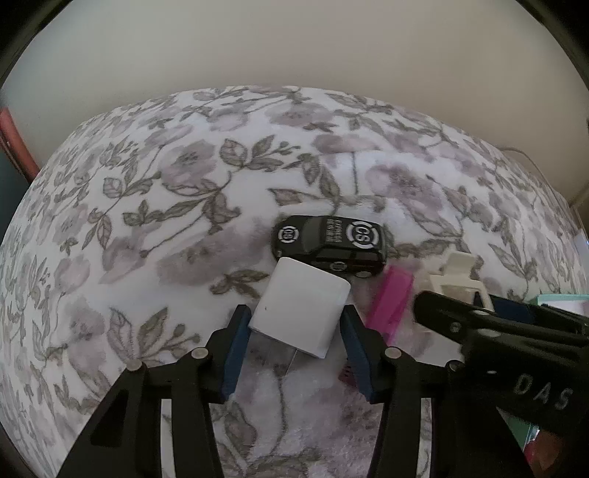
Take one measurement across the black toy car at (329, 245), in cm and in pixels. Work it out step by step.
Real size ≈ 6.8 cm
Opposite edges: (272, 237), (385, 253)
Size in the image = sqrt((385 - 272)^2 + (253 - 237)^2) = 114 px
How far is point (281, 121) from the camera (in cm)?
22.0
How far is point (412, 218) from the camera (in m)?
0.160
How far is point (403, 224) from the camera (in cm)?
15.8
